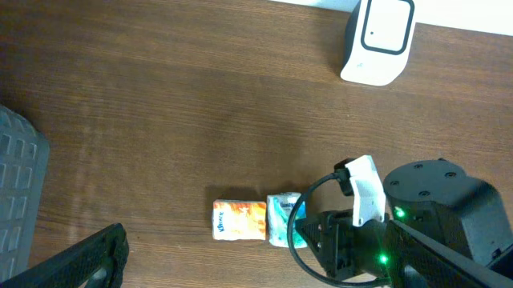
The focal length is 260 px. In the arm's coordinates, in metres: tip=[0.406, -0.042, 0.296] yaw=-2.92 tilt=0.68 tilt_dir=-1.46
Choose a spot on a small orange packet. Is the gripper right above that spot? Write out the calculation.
Small orange packet: pixel (237, 215)
Where the gripper would land: (238, 212)
Offset right in the picture ~ -0.002 m
Offset up in the picture ~ -0.005 m
Picture right, in the arm's axes = (cos(yaw), sin(yaw)) = (cos(-2.92), sin(-2.92)) = (-0.976, -0.220)
Picture up, in the arm's axes = (-sin(yaw), cos(yaw)) = (0.220, -0.976)
Move = offset right * picture right + offset up * picture up = -0.002 * (-0.976, -0.220) + (-0.005) * (0.220, -0.976) = (0.001, 0.005) m
New position = tip + move = (0.406, -0.042) + (0.001, 0.005) = (0.407, -0.037) m
Distance to move = sqrt(0.001**2 + 0.005**2) = 0.005 m
Lined up (within 0.02 m)? 0.005 < 0.02, so yes
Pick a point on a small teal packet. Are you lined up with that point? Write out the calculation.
Small teal packet: pixel (282, 201)
Where the gripper would land: (238, 212)
Offset right in the picture ~ 0.062 m
Offset up in the picture ~ 0.016 m
Picture right, in the arm's axes = (cos(yaw), sin(yaw)) = (cos(-2.92), sin(-2.92)) = (-0.976, -0.220)
Picture up, in the arm's axes = (-sin(yaw), cos(yaw)) = (0.220, -0.976)
Move = offset right * picture right + offset up * picture up = 0.062 * (-0.976, -0.220) + 0.016 * (0.220, -0.976) = (-0.057, -0.029) m
New position = tip + move = (0.406, -0.042) + (-0.057, -0.029) = (0.349, -0.071) m
Distance to move = sqrt((-0.057)**2 + (-0.029)**2) = 0.064 m
Lined up (within 0.02 m)? 0.064 >= 0.02, so no
